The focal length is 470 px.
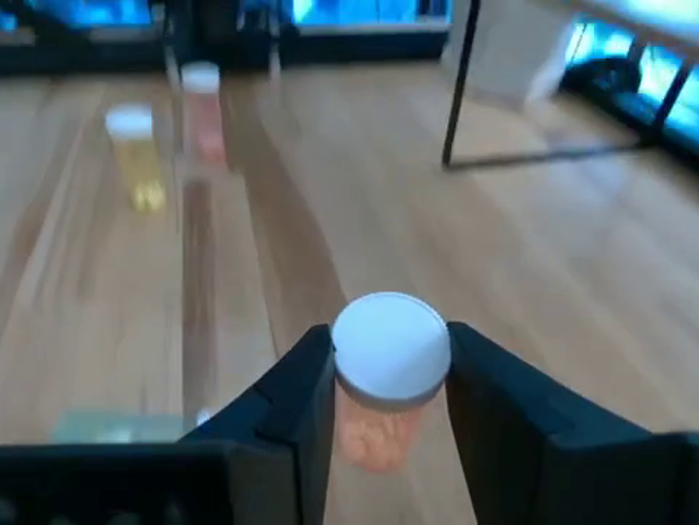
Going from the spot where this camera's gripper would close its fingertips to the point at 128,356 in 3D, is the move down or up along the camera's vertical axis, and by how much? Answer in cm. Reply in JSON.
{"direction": "down", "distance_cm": 2.7}

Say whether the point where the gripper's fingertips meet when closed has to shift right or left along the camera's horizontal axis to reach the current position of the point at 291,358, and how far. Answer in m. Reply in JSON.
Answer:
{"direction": "left", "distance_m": 0.021}

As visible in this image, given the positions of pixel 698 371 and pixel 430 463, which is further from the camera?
pixel 698 371

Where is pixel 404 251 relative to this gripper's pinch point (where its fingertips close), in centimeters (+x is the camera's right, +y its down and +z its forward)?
(2.4, -2.6, 19.1)

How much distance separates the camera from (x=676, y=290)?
286 millimetres

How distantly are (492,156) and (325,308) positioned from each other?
227 millimetres

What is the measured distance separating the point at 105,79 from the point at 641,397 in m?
0.539

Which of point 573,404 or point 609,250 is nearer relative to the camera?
point 573,404

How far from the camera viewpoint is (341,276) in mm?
280

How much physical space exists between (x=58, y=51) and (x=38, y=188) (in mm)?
222

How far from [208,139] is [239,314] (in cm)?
18.3

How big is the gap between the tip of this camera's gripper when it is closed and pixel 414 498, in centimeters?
10.8

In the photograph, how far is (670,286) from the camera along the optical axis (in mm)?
288

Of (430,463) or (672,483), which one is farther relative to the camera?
(430,463)

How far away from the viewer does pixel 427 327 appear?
0.098m

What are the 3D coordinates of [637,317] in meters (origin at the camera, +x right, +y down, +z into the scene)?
(0.164, 0.031, 0.268)

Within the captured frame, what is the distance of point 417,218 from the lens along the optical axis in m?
0.328

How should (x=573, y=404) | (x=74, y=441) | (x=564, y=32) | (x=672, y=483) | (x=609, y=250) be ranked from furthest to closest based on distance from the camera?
1. (x=564, y=32)
2. (x=609, y=250)
3. (x=74, y=441)
4. (x=573, y=404)
5. (x=672, y=483)

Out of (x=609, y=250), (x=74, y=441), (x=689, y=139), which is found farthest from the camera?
(x=689, y=139)

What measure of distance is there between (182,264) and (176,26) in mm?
321

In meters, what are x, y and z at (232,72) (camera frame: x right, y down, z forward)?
(-0.129, -0.209, 0.517)

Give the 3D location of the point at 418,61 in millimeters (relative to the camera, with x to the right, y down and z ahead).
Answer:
(84, -243, 572)

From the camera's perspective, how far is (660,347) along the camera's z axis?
0.252 meters

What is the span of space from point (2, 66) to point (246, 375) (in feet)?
1.508

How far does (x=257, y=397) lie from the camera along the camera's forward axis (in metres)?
0.070

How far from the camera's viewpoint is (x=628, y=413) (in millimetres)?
220

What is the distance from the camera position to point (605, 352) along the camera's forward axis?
0.247 metres
